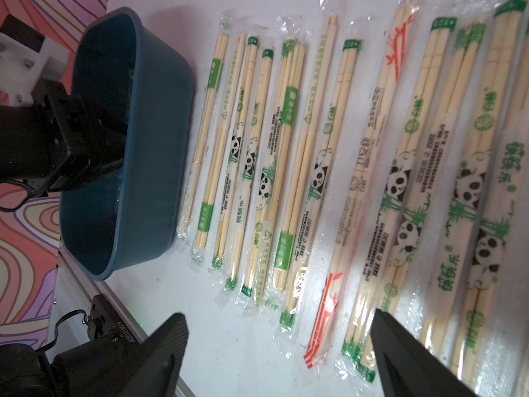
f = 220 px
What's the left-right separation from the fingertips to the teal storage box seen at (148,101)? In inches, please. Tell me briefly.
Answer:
Roughly 5.0 inches left.
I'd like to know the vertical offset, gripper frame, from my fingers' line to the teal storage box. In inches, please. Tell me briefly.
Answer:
Around 2.8 inches up, I think.
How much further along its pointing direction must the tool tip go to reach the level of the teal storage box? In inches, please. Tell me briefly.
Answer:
Close to 6.2 inches.
